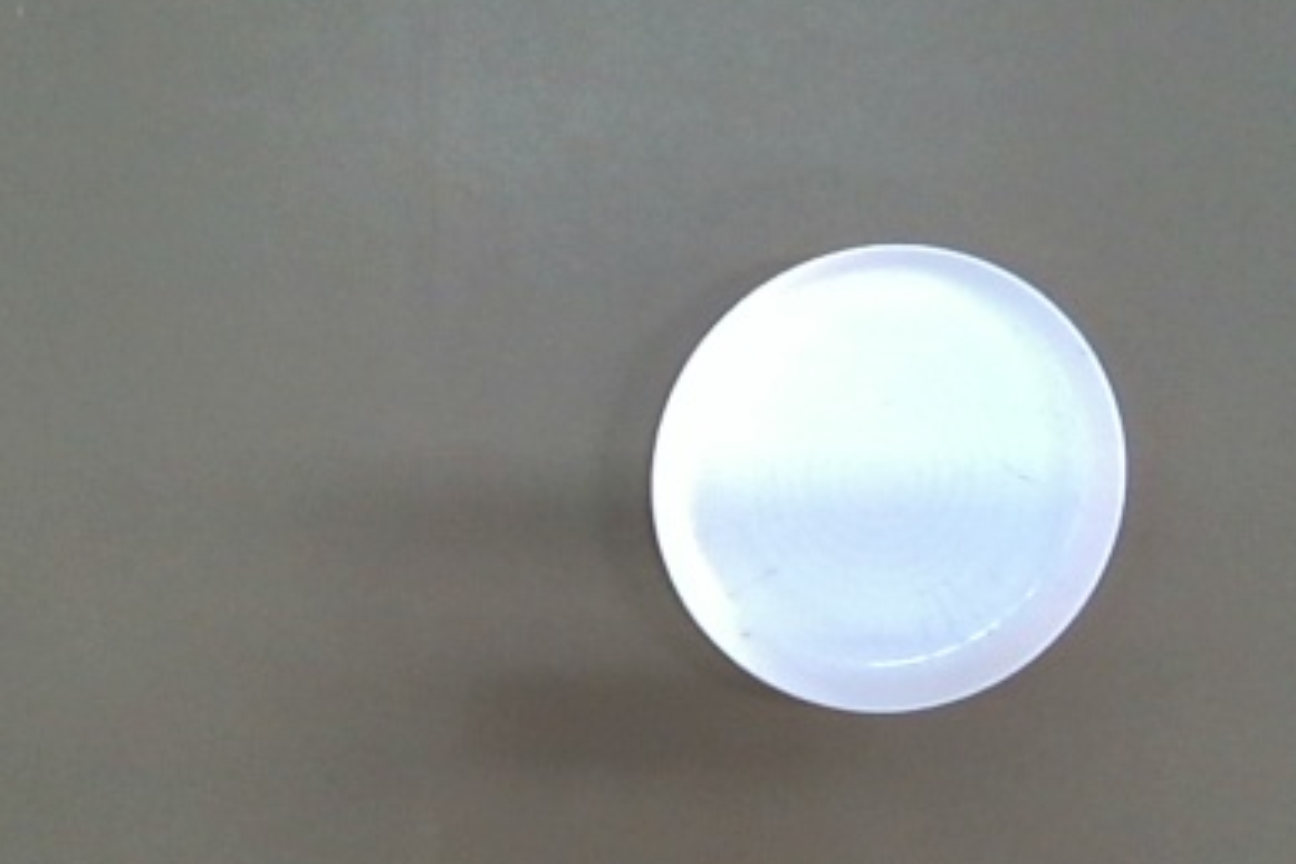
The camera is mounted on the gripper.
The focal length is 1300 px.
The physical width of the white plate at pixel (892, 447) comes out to 0.183 metres.
